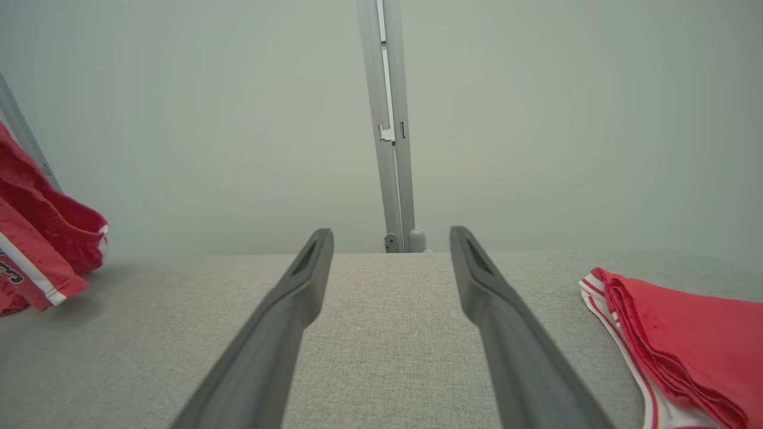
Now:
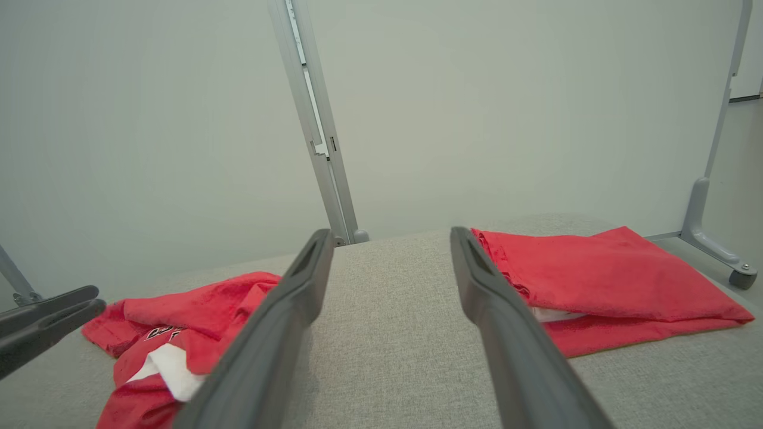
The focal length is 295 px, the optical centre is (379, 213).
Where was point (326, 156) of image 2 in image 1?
[393, 143]
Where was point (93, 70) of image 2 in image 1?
[157, 26]
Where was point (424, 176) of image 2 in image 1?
[504, 179]
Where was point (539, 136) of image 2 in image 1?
[663, 147]
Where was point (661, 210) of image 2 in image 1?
out of view
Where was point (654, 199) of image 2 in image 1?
out of view
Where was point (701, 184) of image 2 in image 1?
out of view
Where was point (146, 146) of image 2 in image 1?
[203, 113]
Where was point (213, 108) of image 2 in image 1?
[275, 77]
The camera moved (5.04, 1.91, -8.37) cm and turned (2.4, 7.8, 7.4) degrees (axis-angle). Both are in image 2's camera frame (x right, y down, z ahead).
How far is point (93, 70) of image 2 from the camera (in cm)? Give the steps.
In image 1: (157, 26)
Lens distortion: too large to triangulate
Depth ≈ 56.3 cm
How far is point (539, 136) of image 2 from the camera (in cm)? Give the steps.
In image 1: (663, 147)
Lens distortion: too large to triangulate
Depth ≈ 63.4 cm
